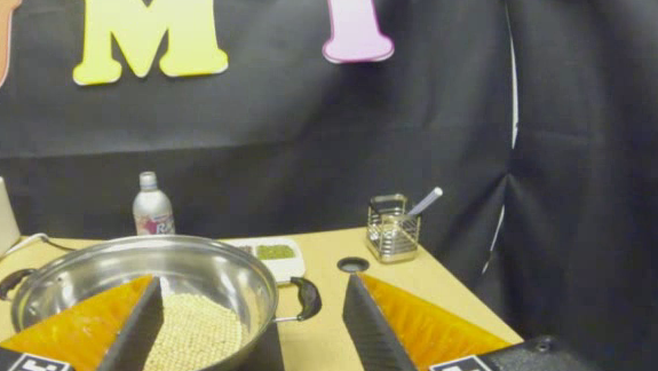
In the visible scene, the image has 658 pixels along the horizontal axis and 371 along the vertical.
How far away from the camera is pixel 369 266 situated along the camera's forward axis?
0.609 m

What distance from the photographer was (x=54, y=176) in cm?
68.6

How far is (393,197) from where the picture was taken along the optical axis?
0.673 m

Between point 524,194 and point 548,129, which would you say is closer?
point 548,129

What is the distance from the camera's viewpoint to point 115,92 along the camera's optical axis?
0.690 meters

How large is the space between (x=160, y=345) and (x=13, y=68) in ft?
2.644

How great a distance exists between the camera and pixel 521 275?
2.941 feet

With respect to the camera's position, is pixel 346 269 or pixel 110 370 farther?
pixel 346 269

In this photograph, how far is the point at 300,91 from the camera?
784 mm

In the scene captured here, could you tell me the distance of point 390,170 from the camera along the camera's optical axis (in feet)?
2.873

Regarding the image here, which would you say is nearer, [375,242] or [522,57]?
[375,242]

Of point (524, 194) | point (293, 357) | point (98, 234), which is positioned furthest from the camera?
point (524, 194)

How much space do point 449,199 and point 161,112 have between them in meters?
0.747

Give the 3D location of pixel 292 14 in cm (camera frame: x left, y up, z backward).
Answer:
(6.8, 43.4, -74.0)

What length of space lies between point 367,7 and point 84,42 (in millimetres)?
678

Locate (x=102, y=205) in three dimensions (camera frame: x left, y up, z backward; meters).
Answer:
(0.521, -0.068, -0.737)

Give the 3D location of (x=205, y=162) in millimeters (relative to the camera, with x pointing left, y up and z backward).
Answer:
(273, 56, -778)

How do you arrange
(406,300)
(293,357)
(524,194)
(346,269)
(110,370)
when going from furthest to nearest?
(524,194) > (346,269) > (293,357) > (406,300) > (110,370)

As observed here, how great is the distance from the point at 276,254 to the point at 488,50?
75.6cm

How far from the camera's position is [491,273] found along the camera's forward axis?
3.348ft

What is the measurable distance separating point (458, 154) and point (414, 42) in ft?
1.076

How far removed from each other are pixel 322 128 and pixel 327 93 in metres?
0.092

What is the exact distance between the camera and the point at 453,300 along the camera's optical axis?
1.608 feet
